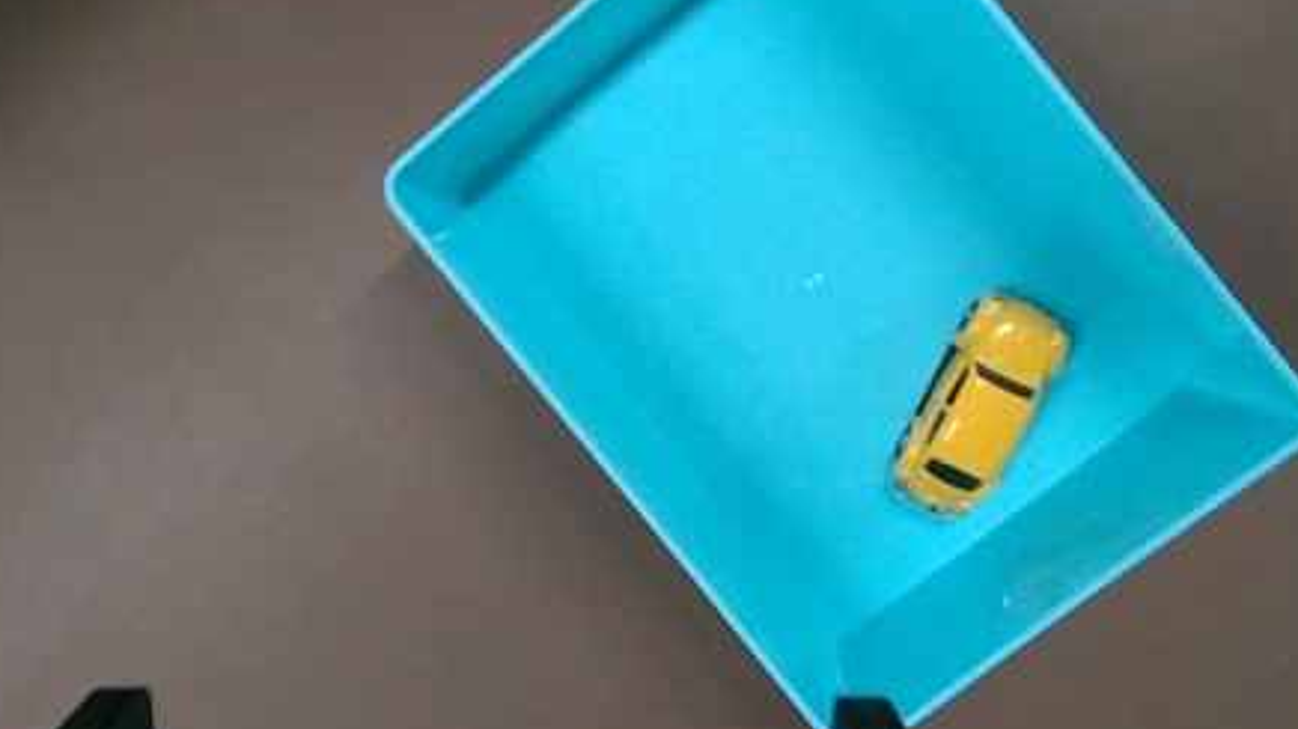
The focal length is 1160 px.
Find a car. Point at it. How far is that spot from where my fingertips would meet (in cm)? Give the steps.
Where the fingertips would meet: at (506, 721), depth ~ 16.4 cm
Car: at (977, 400), depth ~ 53.0 cm
Forward = object depth - fingertip depth = 53.0 - 16.4 = 36.6 cm
Right of the fingertips ~ 19.3 cm
Down from the fingertips ~ -1.5 cm
Distance = sqrt(forward**2 + right**2 + down**2) = sqrt(36.6**2 + 19.3**2 + (-1.5)**2) = 41.4 cm
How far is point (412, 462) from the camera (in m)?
0.60
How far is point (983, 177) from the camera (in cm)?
55.5
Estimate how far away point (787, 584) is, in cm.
58.0
